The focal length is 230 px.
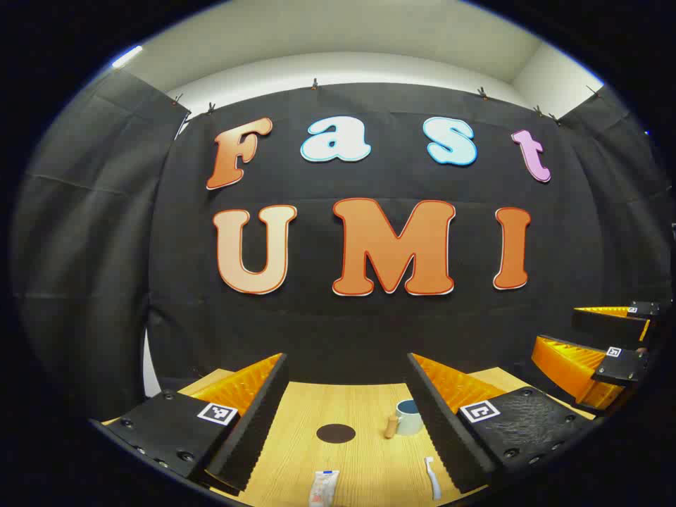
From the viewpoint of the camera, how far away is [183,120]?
1007 millimetres

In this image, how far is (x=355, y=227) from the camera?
0.767m

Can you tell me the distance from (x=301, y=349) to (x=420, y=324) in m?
0.473

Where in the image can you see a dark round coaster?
(336, 434)

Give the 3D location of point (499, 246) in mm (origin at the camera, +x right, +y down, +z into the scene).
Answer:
(635, -35, 711)

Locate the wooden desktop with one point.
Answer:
(359, 464)

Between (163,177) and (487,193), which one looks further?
(163,177)

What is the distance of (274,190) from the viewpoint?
83.3cm

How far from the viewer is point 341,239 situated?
2.569 feet

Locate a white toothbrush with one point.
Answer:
(433, 477)

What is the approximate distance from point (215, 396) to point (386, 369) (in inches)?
34.19

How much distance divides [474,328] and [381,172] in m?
0.802

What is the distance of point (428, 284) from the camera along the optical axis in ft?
2.439

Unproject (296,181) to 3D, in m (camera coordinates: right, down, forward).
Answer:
(-0.162, -0.320, 0.822)

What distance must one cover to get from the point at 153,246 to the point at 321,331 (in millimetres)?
902

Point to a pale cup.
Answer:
[408,417]

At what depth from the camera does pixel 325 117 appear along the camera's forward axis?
2.755 ft

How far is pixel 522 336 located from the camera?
0.714 metres

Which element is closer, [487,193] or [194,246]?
[487,193]

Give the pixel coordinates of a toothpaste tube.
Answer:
(323, 486)

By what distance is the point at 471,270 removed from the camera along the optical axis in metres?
0.730
